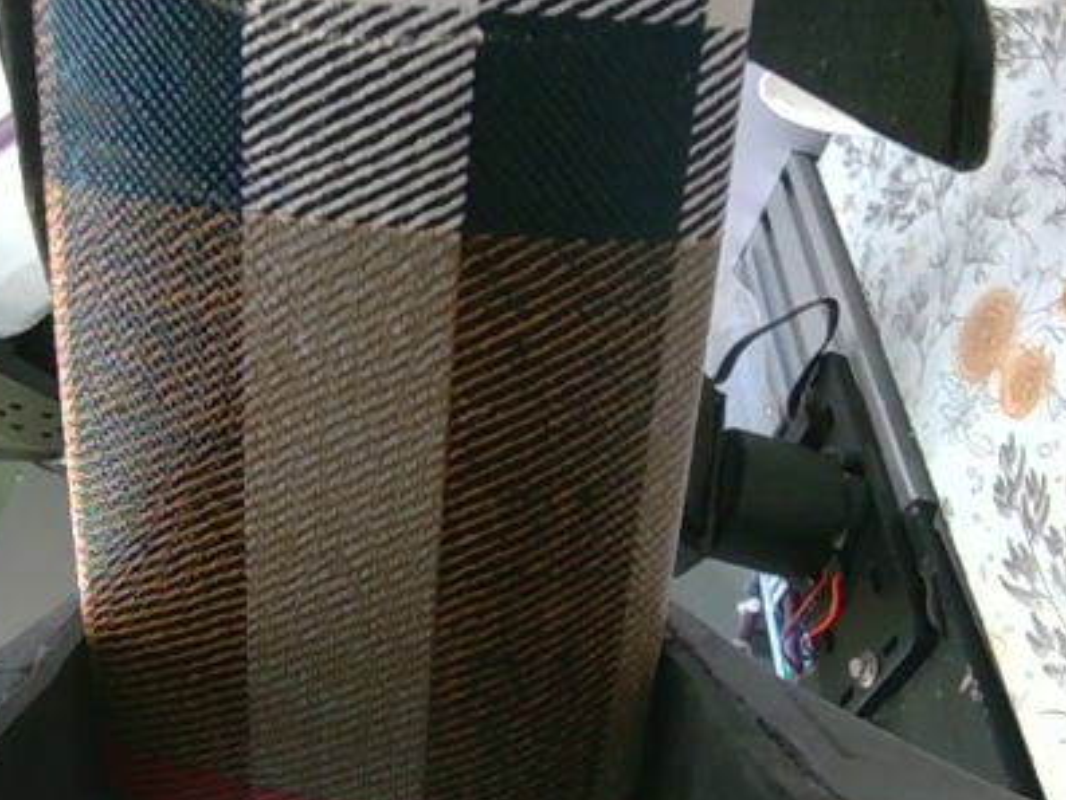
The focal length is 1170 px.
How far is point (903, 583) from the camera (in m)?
0.468
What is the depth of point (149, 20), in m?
0.093
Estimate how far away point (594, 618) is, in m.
0.111
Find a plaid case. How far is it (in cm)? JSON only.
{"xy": [396, 1], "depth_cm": 9.0}
